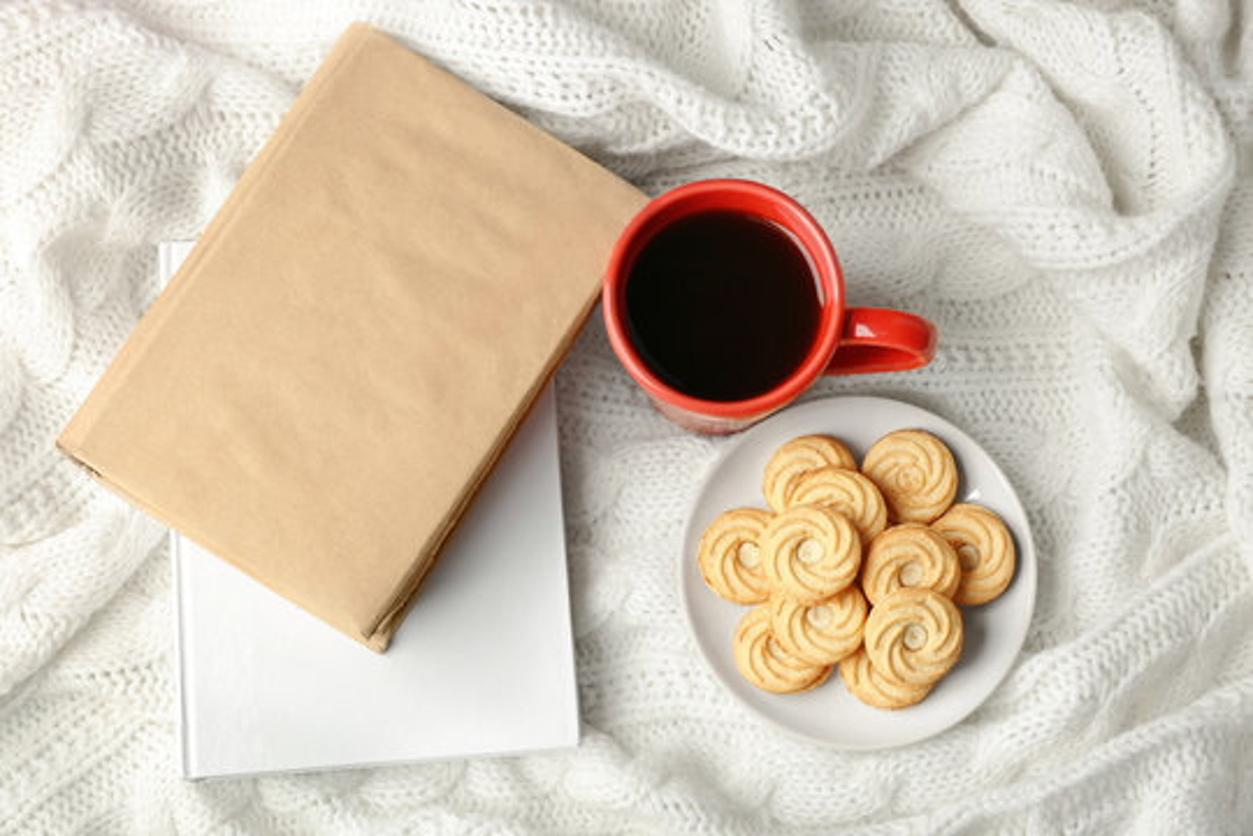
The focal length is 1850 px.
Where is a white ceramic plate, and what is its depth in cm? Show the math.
Pixel: (834, 700)
Edges: (759, 426), (954, 723)
Span in the image = √((954 - 759)² + (723 - 426)²) = 355 px
True span ≈ 15.5 cm
Distance from the camera = focal length · true span / span in the image = 1850 · 15.5 / 355 = 80.8 cm
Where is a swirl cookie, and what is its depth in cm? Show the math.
Pixel: (978, 551)
Edges: (966, 505), (989, 600)
Span in the image = √((989 - 966)² + (600 - 505)²) = 98 px
True span ≈ 4.2 cm
Distance from the camera = focal length · true span / span in the image = 1850 · 4.2 / 98 = 79.3 cm
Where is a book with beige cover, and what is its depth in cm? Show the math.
Pixel: (356, 335)
Edges: (212, 549), (504, 112)
Span in the image = √((504 - 212)² + (549 - 112)²) = 526 px
True span ≈ 21.3 cm
Distance from the camera = focal length · true span / span in the image = 1850 · 21.3 / 526 = 74.9 cm
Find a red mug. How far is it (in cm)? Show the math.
Pixel: (831, 335)
Edges: (611, 258), (929, 361)
Span in the image = √((929 - 611)² + (361 - 258)²) = 334 px
True span ≈ 13.4 cm
Distance from the camera = focal length · true span / span in the image = 1850 · 13.4 / 334 = 74.2 cm
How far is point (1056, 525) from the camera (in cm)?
84.0
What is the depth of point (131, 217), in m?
0.810
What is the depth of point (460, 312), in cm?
75.8
